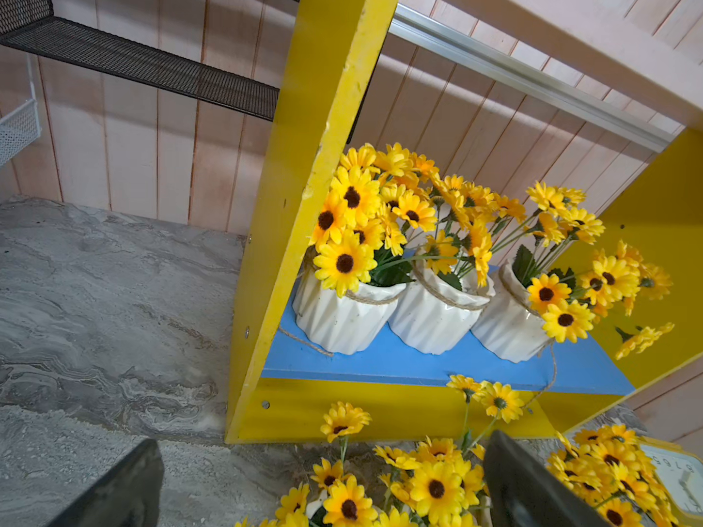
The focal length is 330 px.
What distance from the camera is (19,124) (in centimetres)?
33.7

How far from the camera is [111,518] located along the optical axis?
0.06 metres

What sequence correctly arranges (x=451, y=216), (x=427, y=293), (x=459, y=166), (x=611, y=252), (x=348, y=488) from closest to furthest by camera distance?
(x=348, y=488), (x=451, y=216), (x=427, y=293), (x=611, y=252), (x=459, y=166)

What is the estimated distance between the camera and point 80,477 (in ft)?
0.89

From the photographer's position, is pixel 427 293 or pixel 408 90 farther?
pixel 408 90

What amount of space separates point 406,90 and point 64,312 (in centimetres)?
54.0

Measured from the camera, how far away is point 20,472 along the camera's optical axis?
258mm

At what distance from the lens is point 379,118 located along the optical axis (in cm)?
51.9

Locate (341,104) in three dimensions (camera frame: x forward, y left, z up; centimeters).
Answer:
(14.0, 0.5, 6.4)

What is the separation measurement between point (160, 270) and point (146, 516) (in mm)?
449

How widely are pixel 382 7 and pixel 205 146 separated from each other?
434 mm

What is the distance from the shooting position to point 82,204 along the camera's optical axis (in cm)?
48.5

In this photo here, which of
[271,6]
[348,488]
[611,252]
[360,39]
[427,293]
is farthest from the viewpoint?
[611,252]

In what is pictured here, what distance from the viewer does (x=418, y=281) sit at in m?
0.32

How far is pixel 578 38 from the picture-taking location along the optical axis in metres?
0.15

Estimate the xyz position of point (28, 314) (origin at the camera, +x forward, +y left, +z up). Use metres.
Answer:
(0.346, 0.376, -0.055)

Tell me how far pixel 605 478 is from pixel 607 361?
0.735 feet

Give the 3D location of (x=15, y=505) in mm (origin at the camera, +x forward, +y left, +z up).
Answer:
(243, 278, -187)

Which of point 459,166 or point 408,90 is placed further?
point 459,166

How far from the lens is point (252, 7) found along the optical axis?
1.280 ft

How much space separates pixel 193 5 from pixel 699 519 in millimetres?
924

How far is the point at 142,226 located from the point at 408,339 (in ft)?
1.47
